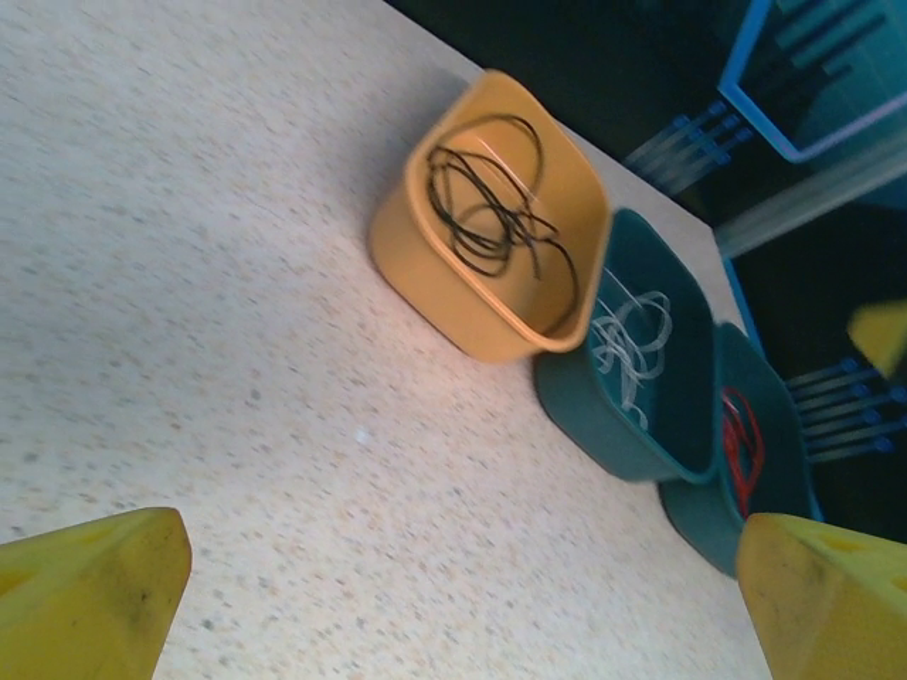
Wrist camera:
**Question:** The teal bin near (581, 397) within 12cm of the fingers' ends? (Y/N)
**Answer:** N

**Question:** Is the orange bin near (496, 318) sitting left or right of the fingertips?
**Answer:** right

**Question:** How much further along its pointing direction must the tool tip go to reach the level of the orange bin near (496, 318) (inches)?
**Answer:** 9.5

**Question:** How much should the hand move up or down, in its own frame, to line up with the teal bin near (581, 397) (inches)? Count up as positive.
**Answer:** -5.5

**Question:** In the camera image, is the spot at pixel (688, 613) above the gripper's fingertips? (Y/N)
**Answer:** N

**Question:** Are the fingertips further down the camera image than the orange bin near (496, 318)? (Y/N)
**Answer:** Y

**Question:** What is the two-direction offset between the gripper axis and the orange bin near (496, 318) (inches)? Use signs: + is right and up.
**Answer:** [0.8, -2.8]

